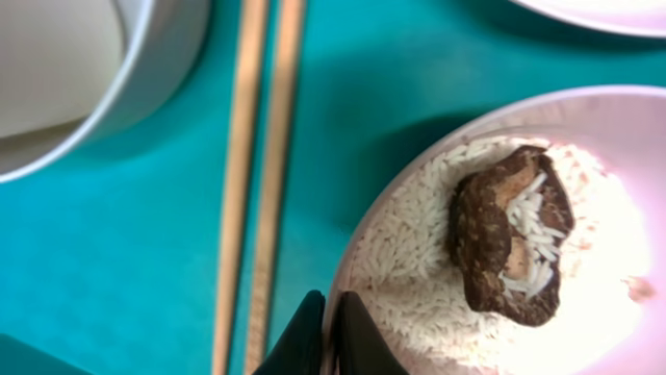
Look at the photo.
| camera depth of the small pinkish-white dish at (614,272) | 4.2in |
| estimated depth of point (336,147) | 4.7in |
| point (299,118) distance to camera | 4.7in |
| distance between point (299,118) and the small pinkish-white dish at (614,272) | 4.5in |
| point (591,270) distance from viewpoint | 4.2in |
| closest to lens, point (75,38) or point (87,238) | Point (75,38) |
